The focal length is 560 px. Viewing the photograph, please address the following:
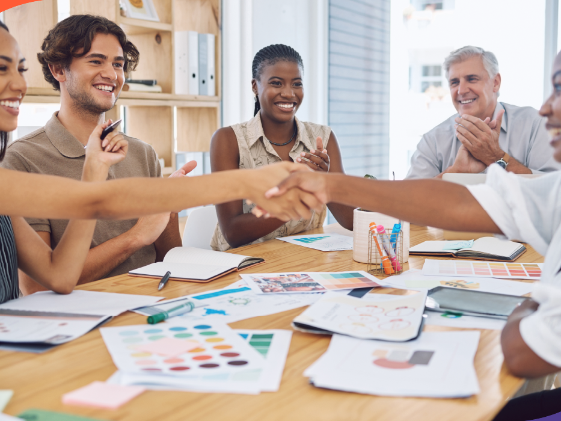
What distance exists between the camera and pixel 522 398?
4.07 feet

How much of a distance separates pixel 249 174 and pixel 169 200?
217 mm

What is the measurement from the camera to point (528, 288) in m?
1.36

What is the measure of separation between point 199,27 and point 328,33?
4.02ft

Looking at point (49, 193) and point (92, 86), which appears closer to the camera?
point (49, 193)

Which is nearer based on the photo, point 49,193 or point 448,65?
point 49,193

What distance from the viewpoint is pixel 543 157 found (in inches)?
101

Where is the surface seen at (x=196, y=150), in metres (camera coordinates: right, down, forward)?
(-0.54, -0.39, 3.62)

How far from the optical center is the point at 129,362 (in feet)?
3.04

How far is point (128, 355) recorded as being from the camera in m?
0.96

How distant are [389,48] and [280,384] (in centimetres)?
388

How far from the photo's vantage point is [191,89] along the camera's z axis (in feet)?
10.9

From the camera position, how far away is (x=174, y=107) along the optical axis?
131 inches

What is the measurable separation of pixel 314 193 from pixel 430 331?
47cm

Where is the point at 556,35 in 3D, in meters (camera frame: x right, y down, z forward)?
(1.79, -1.14, 3.61)

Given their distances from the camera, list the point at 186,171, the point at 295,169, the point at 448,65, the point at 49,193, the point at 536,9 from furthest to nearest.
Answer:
the point at 536,9 → the point at 448,65 → the point at 186,171 → the point at 295,169 → the point at 49,193

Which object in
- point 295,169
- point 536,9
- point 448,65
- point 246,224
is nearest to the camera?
point 295,169

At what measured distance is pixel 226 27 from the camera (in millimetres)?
3629

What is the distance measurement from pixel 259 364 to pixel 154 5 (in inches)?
107

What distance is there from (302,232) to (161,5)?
5.67 feet

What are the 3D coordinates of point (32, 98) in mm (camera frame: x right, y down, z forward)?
(-1130, -510, 2539)

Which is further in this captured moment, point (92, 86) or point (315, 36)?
point (315, 36)

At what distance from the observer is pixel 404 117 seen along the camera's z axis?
430 centimetres
